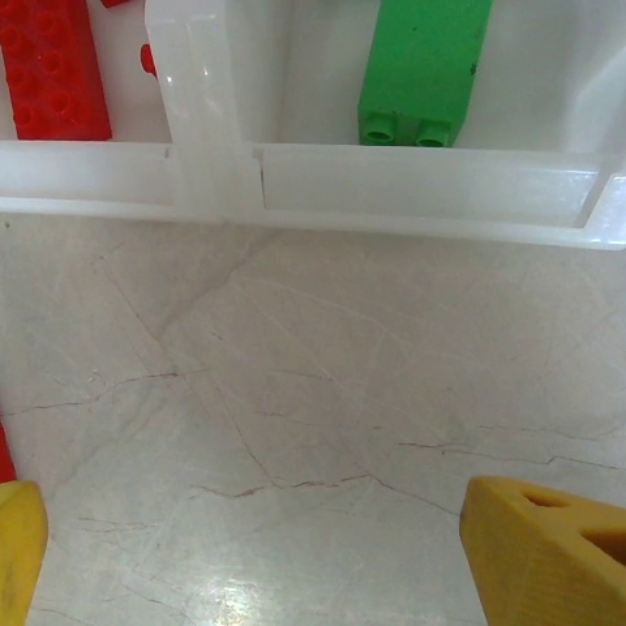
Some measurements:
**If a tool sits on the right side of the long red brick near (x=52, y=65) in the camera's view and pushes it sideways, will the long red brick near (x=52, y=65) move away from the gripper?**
yes

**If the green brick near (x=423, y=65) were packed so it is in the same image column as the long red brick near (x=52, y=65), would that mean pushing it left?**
yes

